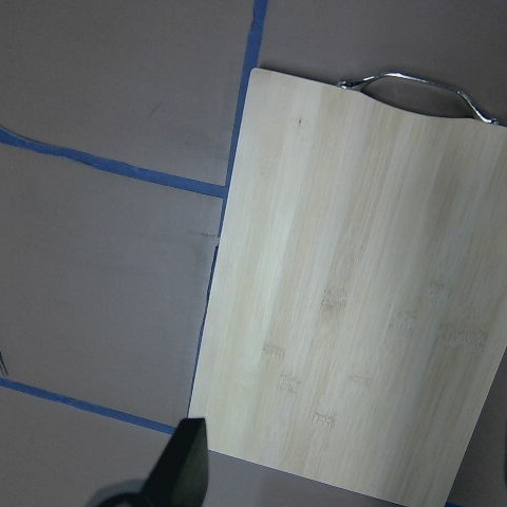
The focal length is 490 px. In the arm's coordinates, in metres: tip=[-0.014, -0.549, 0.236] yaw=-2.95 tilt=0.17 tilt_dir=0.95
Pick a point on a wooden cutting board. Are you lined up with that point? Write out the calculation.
Wooden cutting board: pixel (386, 286)
Where the gripper would land: (368, 261)
Error right in the picture: about 0.013 m
Error up in the picture: about -0.020 m
Picture right, in the arm's axes = (cos(yaw), sin(yaw)) = (cos(-2.95), sin(-2.95)) = (-0.982, -0.190)
Picture up, in the arm's axes = (-sin(yaw), cos(yaw)) = (0.190, -0.982)
Move = error right * picture right + error up * picture up = 0.013 * (-0.982, -0.190) + (-0.020) * (0.190, -0.982) = (-0.017, 0.017) m
Target = tip + move = (-0.014, -0.549) + (-0.017, 0.017) = (-0.031, -0.532) m
Distance to move = sqrt((-0.017)^2 + 0.017^2) = 0.024 m
Lined up (within 0.02 m)? 0.024 >= 0.02, so no
